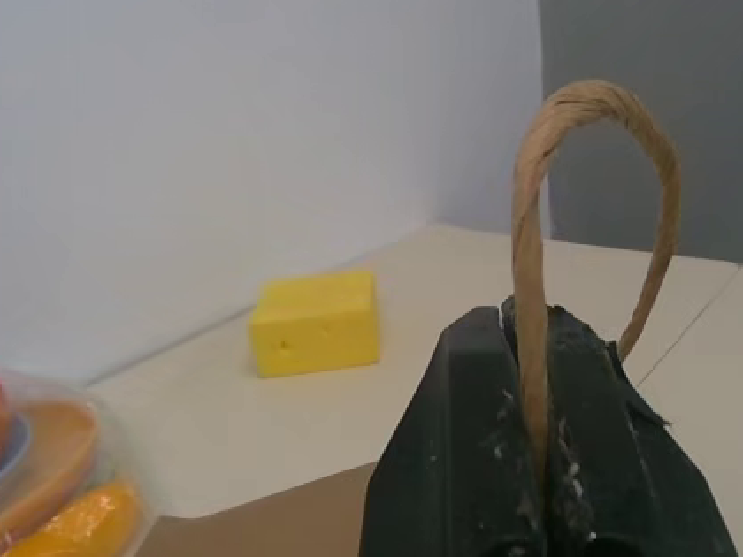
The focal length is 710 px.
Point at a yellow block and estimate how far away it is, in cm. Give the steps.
Position in the image: (310, 322)
Opposite edges: (249, 332), (375, 315)
Apparent size = sqrt((375 - 249)^2 + (332 - 315)^2) = 127 px
Real size: about 10.0 cm
Distance = focal length * real size / apparent size = 710 * 10.0 / 127 = 55.9 cm
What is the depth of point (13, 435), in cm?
42.1
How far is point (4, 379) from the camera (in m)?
0.50
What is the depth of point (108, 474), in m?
0.41
